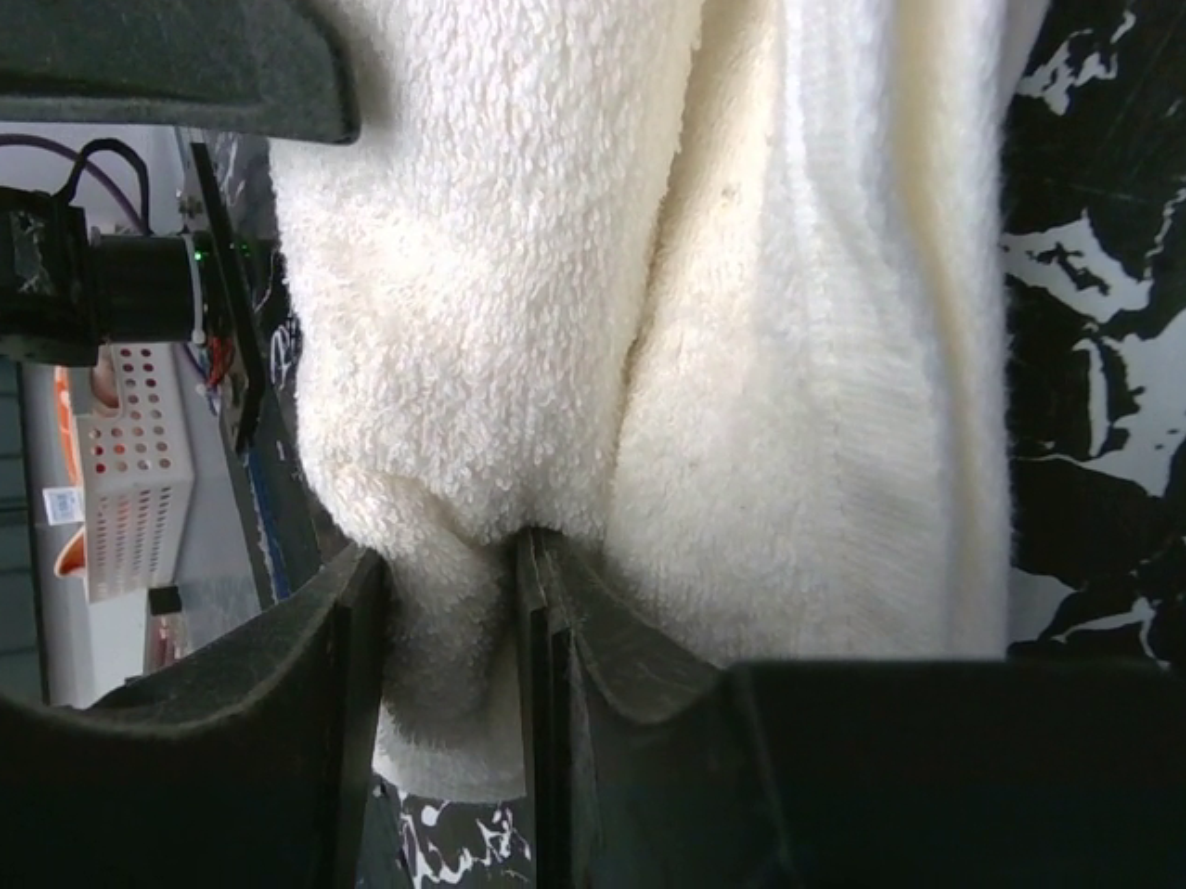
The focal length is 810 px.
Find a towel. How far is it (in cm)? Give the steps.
Pixel: (763, 451)
Opposite edges: (297, 399), (1001, 394)
Apparent size = sqrt((1001 - 297)^2 + (399 - 394)^2) = 704 px
Actual size: about 10.5 cm
Distance = focal length * actual size / apparent size = 810 * 10.5 / 704 = 12.1 cm
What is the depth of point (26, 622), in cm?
217.2
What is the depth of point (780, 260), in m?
0.105
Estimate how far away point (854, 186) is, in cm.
9.2
